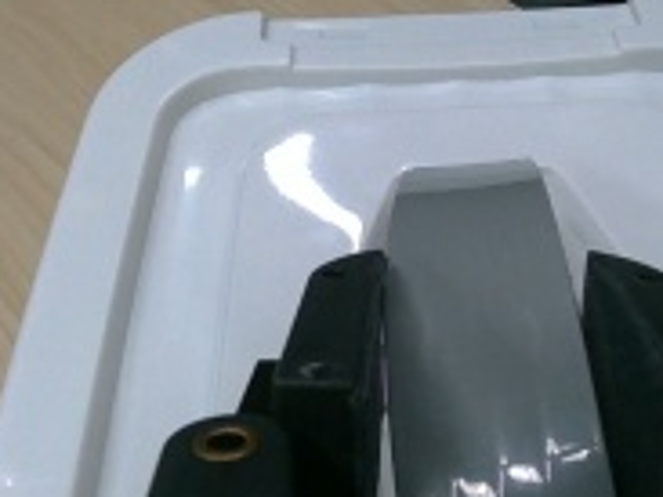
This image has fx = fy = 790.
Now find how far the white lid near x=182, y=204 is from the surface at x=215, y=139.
0.8 inches or so.
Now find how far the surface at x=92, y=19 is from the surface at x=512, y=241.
14.7 inches or so.
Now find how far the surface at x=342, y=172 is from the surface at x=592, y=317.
3.8 inches or so.
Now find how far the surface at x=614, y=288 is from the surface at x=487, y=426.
0.9 inches or so.
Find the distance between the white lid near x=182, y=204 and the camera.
I'd say 7.0 inches.
